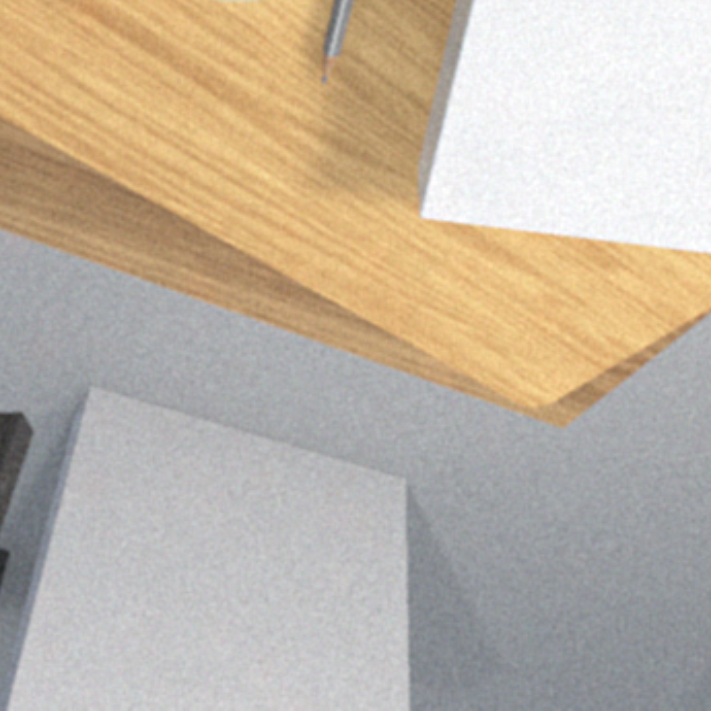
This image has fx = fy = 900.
How far forward must the end effector still travel before its fingertips draw level with the box located at (703, 99)?
(A) 21.5cm (B) 94.5cm (C) 45.1cm (D) 10.3cm
(A)
Gripper tips nearest to the spot at (250, 227) or the spot at (573, 380)?
(A) the spot at (573, 380) (B) the spot at (250, 227)
(B)
What lateral offset separates the box located at (703, 99) from the gripper's fingertips?
(A) right 10.5cm (B) left 10.5cm
(A)
